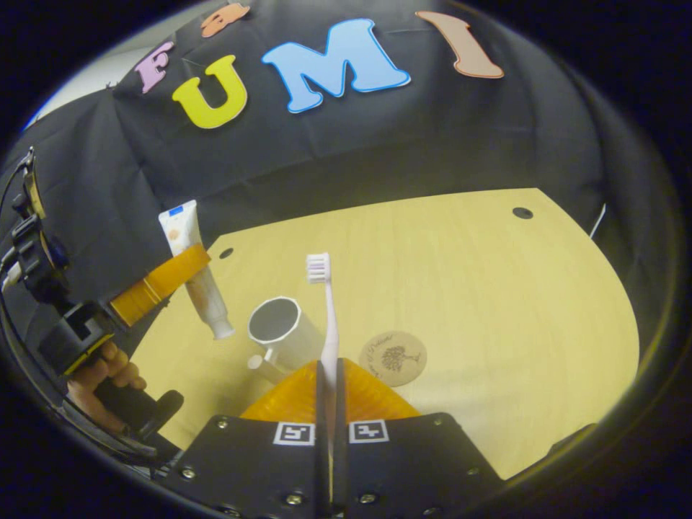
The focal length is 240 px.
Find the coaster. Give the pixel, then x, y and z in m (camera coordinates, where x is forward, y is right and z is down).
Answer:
[393, 357], at (0.285, 0.068, 0.151)

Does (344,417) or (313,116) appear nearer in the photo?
(344,417)

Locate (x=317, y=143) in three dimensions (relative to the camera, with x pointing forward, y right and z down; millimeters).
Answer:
(598, -77, -389)

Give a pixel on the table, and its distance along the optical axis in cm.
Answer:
[479,303], 31.8 cm

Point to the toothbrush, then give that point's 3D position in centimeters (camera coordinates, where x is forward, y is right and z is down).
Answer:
[332,344], at (14.6, -0.8, 6.5)

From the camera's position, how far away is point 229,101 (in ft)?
1.71

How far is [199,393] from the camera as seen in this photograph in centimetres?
28.8

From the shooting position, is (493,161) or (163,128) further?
(163,128)

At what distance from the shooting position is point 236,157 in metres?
0.68

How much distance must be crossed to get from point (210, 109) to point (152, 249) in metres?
0.74

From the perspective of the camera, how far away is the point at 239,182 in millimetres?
748

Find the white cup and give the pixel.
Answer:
(285, 333)

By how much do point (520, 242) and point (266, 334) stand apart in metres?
0.52

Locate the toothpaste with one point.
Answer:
(206,297)

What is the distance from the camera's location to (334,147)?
1.960ft

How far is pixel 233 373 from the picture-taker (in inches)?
12.72

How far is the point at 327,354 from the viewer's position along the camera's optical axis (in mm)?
140

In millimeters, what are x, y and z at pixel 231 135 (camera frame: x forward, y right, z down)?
(617, -384, -494)

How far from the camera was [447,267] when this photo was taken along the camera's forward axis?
15.85 inches

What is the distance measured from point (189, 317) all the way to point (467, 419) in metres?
0.64

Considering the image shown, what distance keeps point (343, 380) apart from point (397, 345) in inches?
8.27

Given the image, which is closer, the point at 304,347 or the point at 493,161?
the point at 304,347
